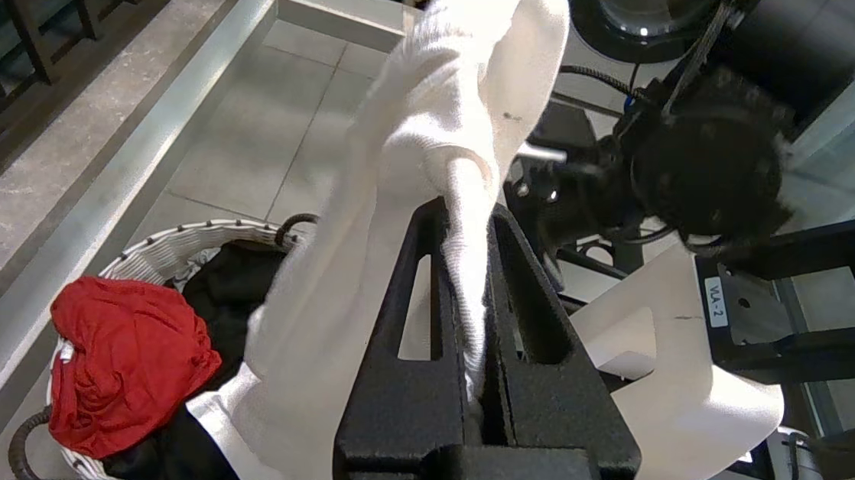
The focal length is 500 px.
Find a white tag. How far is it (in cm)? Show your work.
Position in the image: (712, 283)
Endpoints: (712, 277), (719, 327)
Span in the image = √((719 − 712)² + (327 − 277)²) = 50 px
Real span ≈ 3.7 cm
Distance = focal length × real span ÷ span in the image = 500 × 3.7 ÷ 50 = 37.0 cm
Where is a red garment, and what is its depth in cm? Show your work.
Position in the image: (144, 360)
Endpoints: (133, 444), (137, 281)
Span in the image = √((137 − 133)² + (444 − 281)²) = 163 px
Real span ≈ 18.7 cm
Distance = focal length × real span ÷ span in the image = 500 × 18.7 ÷ 163 = 57.4 cm
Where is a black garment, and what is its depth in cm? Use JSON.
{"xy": [179, 455], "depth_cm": 55.4}
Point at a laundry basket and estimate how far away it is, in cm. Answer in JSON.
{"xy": [151, 261], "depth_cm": 70.1}
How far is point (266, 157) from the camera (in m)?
1.236
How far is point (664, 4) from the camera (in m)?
1.400
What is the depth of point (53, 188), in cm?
75.1
